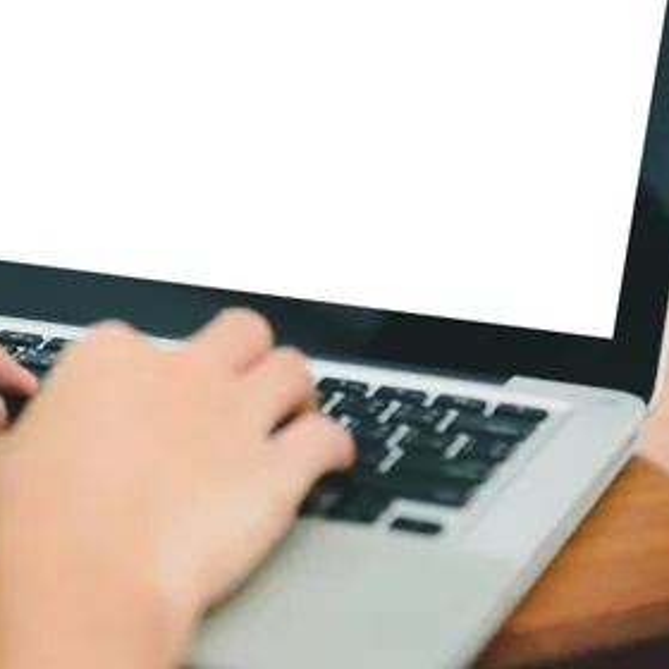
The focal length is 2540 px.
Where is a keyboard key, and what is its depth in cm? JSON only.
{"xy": [440, 467], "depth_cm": 84.5}
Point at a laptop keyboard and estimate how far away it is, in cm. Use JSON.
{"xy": [378, 424], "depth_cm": 87.8}
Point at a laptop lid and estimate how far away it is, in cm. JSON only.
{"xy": [295, 41], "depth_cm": 99.4}
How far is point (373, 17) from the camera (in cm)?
98.1
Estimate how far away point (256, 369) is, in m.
0.86
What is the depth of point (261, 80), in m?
1.00
